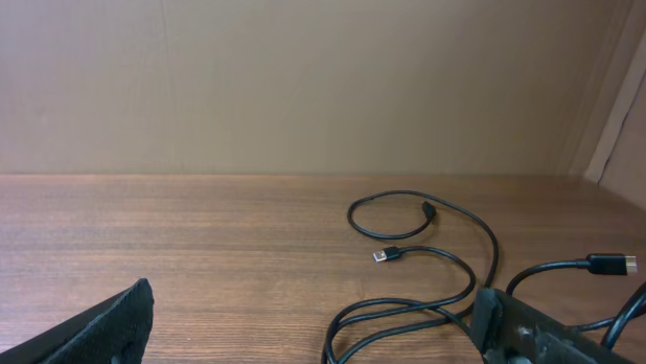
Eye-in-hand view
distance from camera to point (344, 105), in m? 0.60 m
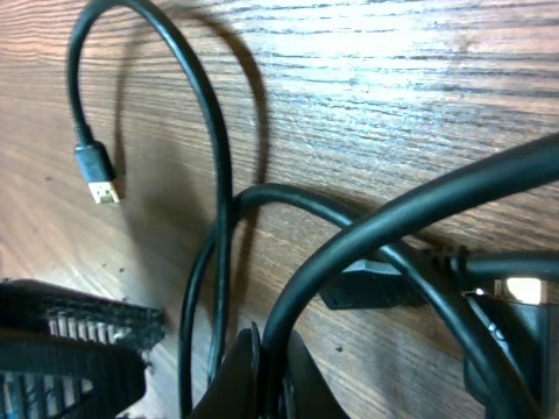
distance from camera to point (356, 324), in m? 0.11 m
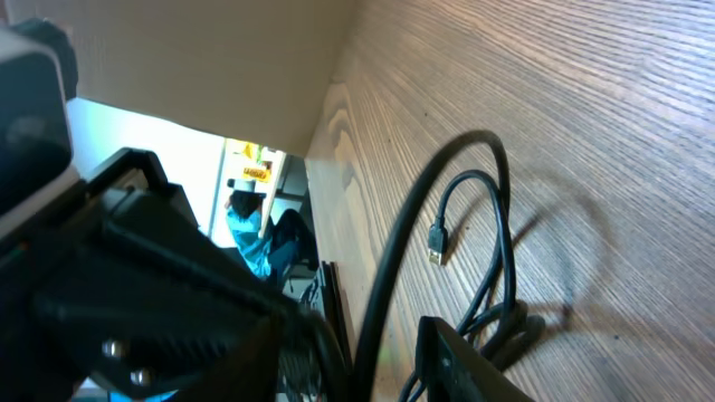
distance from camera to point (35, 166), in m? 0.10 m
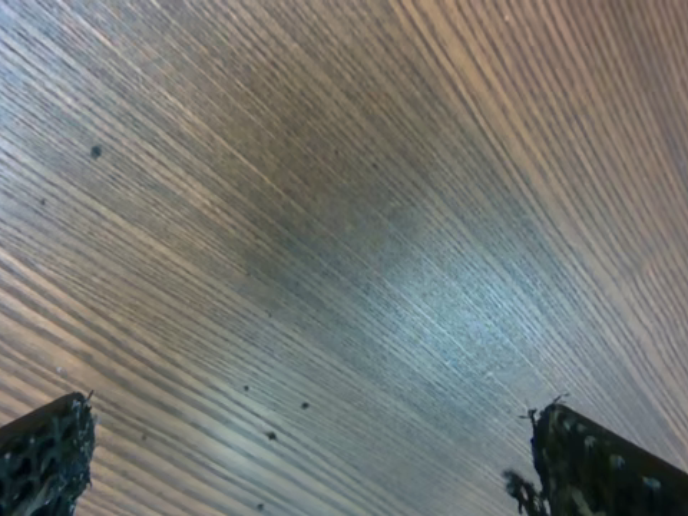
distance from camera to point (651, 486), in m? 0.07 m
